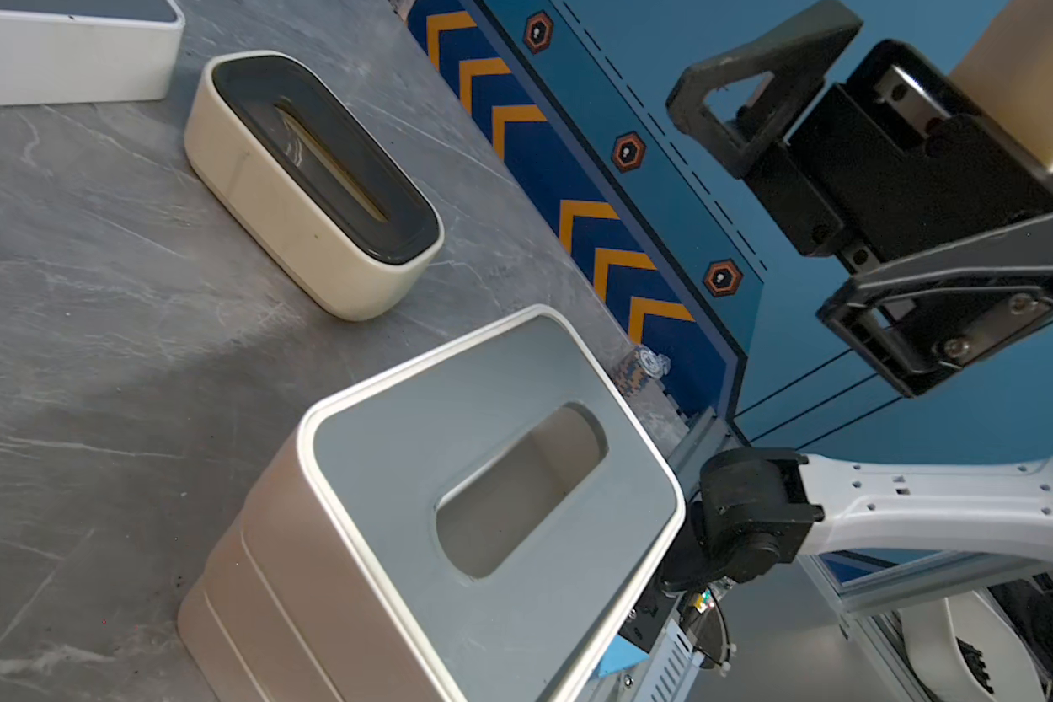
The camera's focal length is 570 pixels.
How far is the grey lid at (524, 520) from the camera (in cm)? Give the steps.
Real size: about 11.0 cm
Edge pixels: (427, 369), (593, 628)
Size in pixels = sqrt((593 - 427)^2 + (628 - 369)^2) = 308 px
Depth = focal length * real size / size in pixels = 570 * 11.0 / 308 = 20.4 cm
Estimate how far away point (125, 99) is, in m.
0.43
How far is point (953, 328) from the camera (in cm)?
19.8
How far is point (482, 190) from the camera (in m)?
0.68
